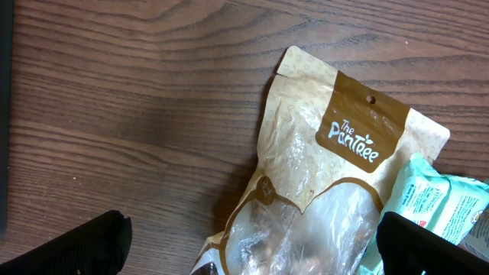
Which way is the tan Pantree snack bag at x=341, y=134 from the fingertips, left or right, and how far, in centimeters? A rough figure will do. Number only. Use signs: + is left. -> -7
Would the hand remain short of the tan Pantree snack bag following a 4 cm forward move along its axis? -> yes
